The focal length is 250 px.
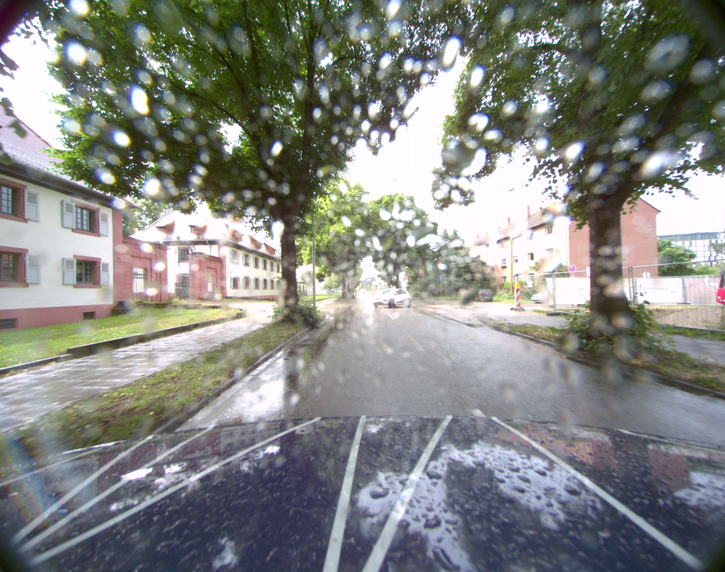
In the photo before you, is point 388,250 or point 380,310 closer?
point 380,310

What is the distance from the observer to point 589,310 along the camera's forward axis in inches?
233

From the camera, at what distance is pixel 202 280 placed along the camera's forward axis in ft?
79.3

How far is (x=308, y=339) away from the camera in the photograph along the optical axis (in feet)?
27.5

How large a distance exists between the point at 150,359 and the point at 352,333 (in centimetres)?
573

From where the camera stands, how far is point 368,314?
50.0 feet

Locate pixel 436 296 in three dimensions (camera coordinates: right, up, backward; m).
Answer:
(9.68, -1.01, -34.12)

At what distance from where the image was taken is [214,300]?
24632mm

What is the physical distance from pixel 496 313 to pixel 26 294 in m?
23.0

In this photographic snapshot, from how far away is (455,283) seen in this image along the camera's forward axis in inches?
1335

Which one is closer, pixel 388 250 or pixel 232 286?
pixel 232 286

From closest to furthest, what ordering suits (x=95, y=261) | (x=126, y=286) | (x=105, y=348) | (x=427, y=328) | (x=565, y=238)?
(x=105, y=348), (x=427, y=328), (x=95, y=261), (x=126, y=286), (x=565, y=238)

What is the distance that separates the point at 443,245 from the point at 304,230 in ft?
123

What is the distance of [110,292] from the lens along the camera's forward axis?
603 inches

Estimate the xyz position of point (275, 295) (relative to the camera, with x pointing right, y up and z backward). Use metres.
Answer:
(-15.00, -1.08, -43.24)

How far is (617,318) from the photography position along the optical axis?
17.4ft

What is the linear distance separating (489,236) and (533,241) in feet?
55.4

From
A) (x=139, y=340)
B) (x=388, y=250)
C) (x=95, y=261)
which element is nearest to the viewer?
(x=139, y=340)

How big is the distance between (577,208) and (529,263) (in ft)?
107

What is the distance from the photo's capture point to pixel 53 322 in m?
12.4

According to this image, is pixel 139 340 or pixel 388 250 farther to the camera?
pixel 388 250

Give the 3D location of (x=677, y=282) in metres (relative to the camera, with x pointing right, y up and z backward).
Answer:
(22.08, 0.44, -17.94)

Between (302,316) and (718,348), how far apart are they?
1160cm
